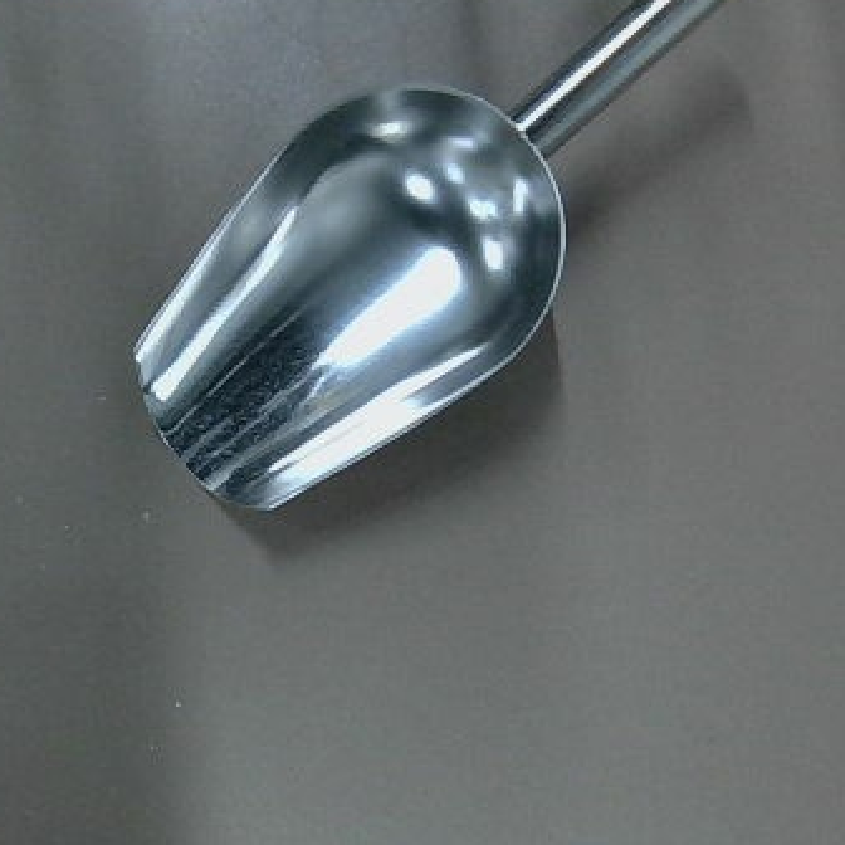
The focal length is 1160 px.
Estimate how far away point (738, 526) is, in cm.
37.7
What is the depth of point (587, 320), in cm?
38.6
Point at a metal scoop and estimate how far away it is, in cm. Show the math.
Position in the image: (383, 270)
Endpoints: (376, 93), (558, 275)
Span in pixels = √((558 − 376)² + (275 − 93)²) = 257 px
Actual span ≈ 7.9 cm
Depth = focal length × actual span ÷ span in pixels = 1160 × 7.9 ÷ 257 = 35.7 cm
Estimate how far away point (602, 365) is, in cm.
38.4
